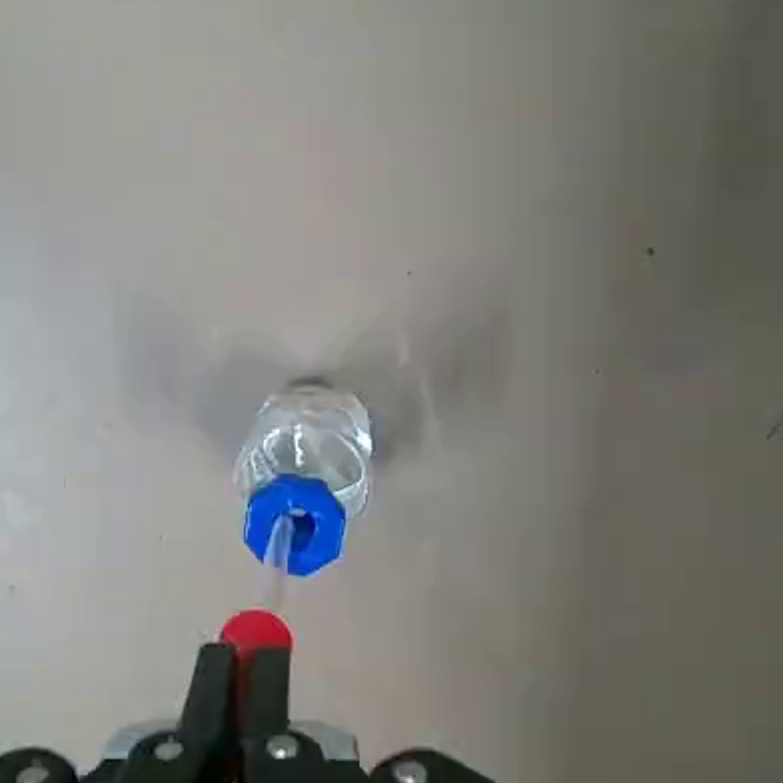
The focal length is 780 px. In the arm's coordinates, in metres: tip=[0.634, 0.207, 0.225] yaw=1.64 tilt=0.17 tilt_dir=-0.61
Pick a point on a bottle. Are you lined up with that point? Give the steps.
Bottle: at (302, 468)
Where the gripper would land: (301, 490)
Gap right in the picture ≈ -0.001 m
Gap up in the picture ≈ 0.002 m
Picture right, in the arm's axes = (cos(yaw), sin(yaw)) = (cos(1.64), sin(1.64)) = (-0.069, 0.998)
Picture up, in the arm's axes = (-sin(yaw), cos(yaw)) = (-0.998, -0.069)
Move = gap right × picture right + gap up × picture up = -0.001 × (-0.069, 0.998) + 0.002 × (-0.998, -0.069) = (-0.002, -0.001) m
New position = tip + move = (0.634, 0.207) + (-0.002, -0.001) = (0.632, 0.206) m
Length of the move = √((-0.002)² + (-0.001)²) = 0.002 m
Lined up (within 0.02 m)? 0.002 < 0.02, so yes
